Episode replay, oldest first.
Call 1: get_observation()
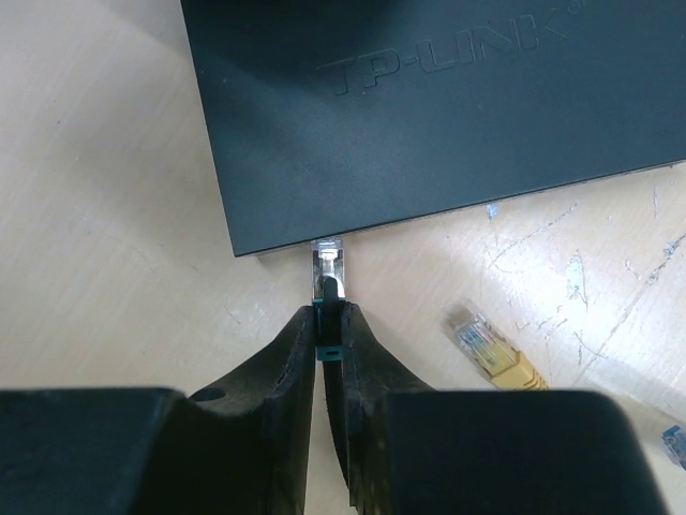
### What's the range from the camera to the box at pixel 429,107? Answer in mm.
132 mm

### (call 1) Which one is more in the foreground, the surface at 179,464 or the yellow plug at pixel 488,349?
the surface at 179,464

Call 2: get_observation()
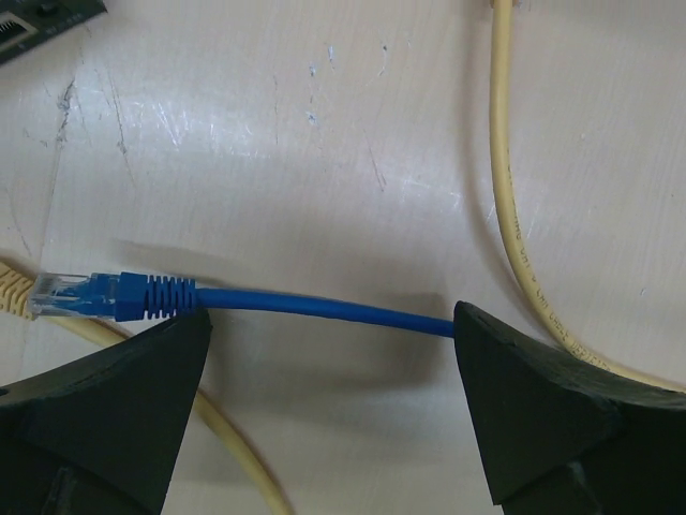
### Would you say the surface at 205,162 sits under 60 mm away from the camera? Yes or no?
no

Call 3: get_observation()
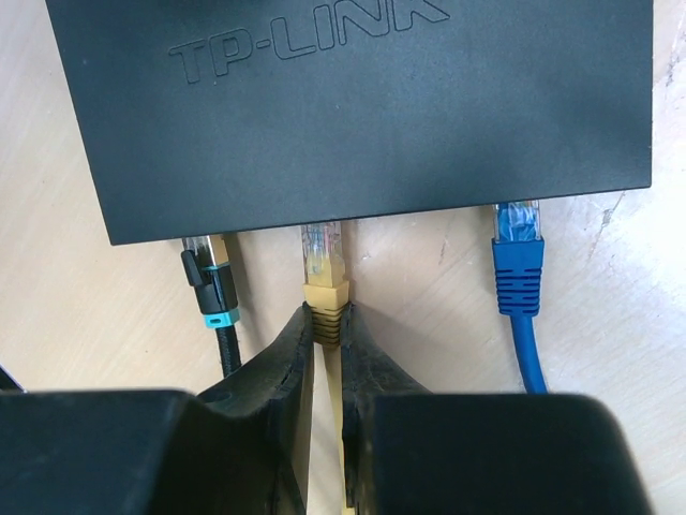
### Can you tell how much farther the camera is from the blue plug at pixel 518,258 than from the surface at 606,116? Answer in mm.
23 mm

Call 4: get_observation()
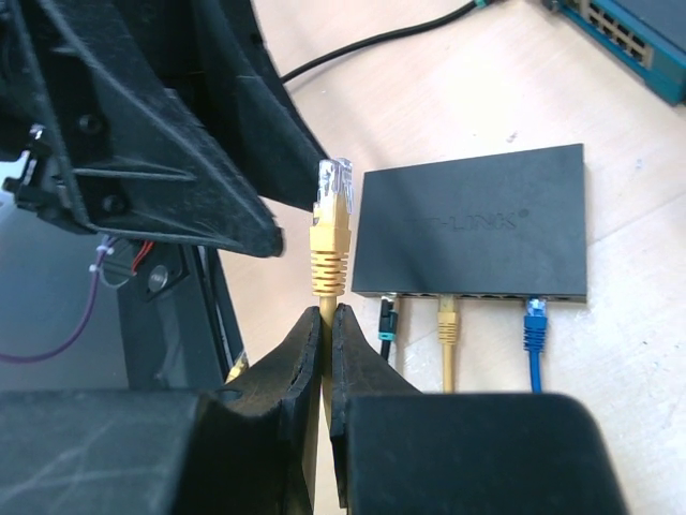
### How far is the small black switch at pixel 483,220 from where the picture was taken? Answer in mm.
285 mm

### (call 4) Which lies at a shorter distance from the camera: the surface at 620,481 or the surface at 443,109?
the surface at 620,481

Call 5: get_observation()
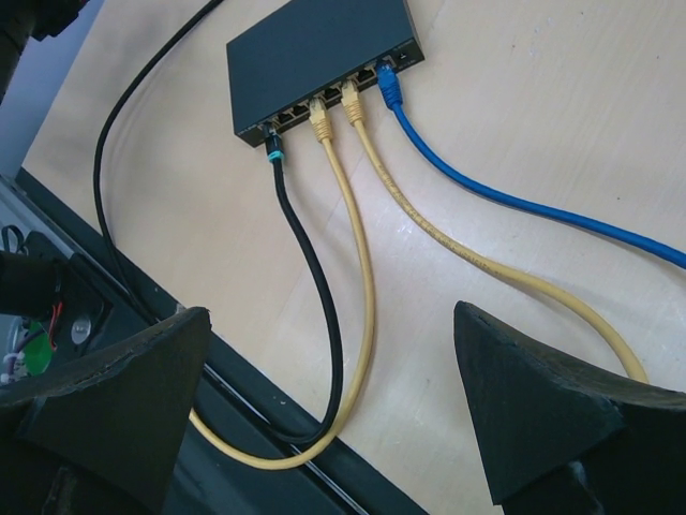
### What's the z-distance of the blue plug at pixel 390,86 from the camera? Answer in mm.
290 mm

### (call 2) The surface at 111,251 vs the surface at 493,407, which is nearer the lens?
the surface at 493,407

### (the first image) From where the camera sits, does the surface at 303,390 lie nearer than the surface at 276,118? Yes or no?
yes

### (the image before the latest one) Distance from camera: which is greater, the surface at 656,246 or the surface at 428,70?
the surface at 428,70

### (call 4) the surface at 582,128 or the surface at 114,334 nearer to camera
the surface at 582,128

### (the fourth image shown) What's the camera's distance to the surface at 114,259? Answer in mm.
528 mm

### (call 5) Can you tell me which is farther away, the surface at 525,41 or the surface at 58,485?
the surface at 525,41

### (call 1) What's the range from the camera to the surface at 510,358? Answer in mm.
145 mm

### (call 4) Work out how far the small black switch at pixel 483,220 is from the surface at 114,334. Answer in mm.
431 mm

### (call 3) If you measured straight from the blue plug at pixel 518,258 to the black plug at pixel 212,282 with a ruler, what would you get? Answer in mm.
96 mm

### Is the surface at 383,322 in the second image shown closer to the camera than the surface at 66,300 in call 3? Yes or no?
yes

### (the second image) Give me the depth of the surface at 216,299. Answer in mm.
142 mm

